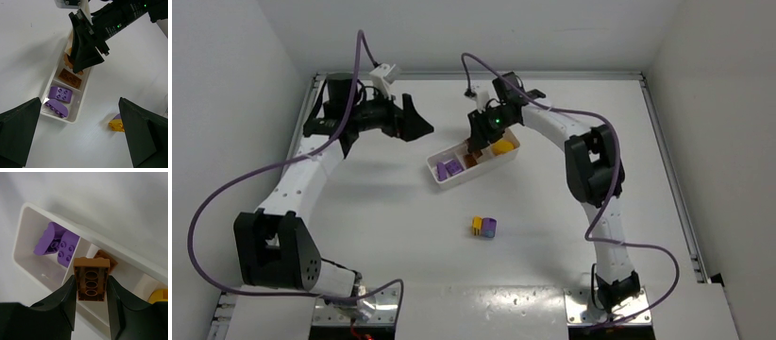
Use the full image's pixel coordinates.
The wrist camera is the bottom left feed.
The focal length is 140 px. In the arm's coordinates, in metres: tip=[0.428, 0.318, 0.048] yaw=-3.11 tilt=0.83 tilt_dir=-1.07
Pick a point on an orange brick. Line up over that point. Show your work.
Orange brick: pixel (92, 279)
Where the gripper would land: (92, 277)
Error right in the image ≈ 0.009 m
Error up in the image ≈ 0.004 m
Image right, in the arm's axes = (cos(yaw), sin(yaw)) = (cos(-3.11), sin(-3.11)) = (-1.000, -0.032)
Image up, in the arm's axes = (-sin(yaw), cos(yaw)) = (0.032, -1.000)
Move = error right * image right + error up * image up = 0.009 * (-1.000, -0.032) + 0.004 * (0.032, -1.000) = (-0.009, -0.004) m
Goal = tip + move = (0.428, 0.318) + (-0.009, -0.004) = (0.419, 0.314) m
Length of the move = sqrt((-0.009)^2 + (-0.004)^2) = 0.010 m
Already lined up (within 0.02 m)? 0.010 < 0.02, so yes
